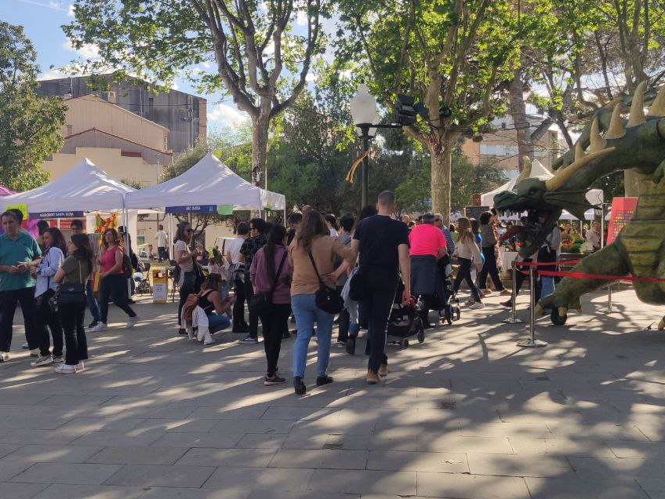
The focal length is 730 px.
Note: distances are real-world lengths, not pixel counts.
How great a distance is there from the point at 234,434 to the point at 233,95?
1423 centimetres

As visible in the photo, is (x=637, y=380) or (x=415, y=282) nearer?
(x=637, y=380)

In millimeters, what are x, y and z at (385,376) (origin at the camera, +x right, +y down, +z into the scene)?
(517, 1259, 7326)

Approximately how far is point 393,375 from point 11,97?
99.8 ft

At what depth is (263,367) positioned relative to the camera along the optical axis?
319 inches

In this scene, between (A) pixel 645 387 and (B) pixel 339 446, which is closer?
(B) pixel 339 446

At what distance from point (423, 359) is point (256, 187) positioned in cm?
715

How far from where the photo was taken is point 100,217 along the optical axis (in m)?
18.7

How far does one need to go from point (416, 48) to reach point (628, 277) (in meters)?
12.0

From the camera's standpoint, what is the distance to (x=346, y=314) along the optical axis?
941 centimetres

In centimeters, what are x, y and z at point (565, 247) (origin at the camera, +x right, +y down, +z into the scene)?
(492, -4, 1601)

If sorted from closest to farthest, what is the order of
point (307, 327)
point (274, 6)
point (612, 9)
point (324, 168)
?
point (307, 327) < point (274, 6) < point (612, 9) < point (324, 168)

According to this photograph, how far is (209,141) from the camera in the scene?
54537 millimetres

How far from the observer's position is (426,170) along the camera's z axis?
3703 centimetres

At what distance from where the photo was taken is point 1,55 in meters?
32.4

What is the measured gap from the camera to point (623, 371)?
7607mm

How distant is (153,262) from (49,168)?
1207 inches

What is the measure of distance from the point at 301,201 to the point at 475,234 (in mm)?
23257

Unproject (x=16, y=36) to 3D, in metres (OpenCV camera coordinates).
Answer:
(-14.66, -9.88, 33.01)

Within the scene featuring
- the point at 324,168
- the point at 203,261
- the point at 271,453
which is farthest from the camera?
the point at 324,168

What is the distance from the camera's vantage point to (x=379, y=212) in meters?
7.25

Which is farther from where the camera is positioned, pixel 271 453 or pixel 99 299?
pixel 99 299

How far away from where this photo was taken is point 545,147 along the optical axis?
1277 inches
